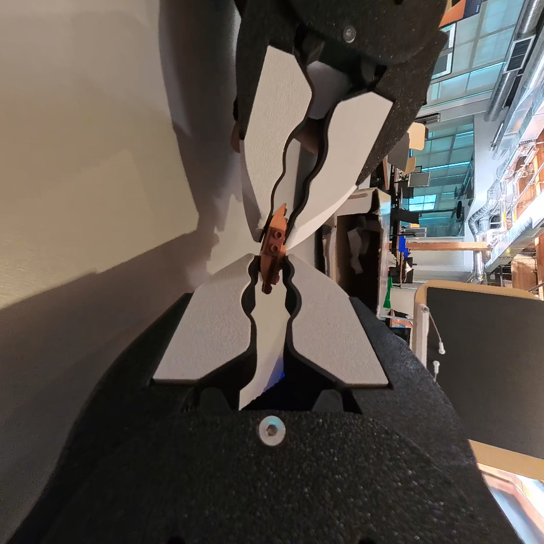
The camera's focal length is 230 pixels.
| nearer to lens (the spot at (526, 95) / the spot at (39, 299)) | The spot at (39, 299). |
| the spot at (526, 95) to the spot at (271, 254) straight line | 273.4 in. |
| the spot at (402, 242) distance from the spot at (334, 372) | 183.2 in. |
| the spot at (271, 254) vs the spot at (283, 473) farther | The spot at (271, 254). |
| farther from lens, the spot at (510, 12) or the spot at (334, 372) | The spot at (510, 12). |
| depth of the spot at (402, 242) | 160.3 in. |
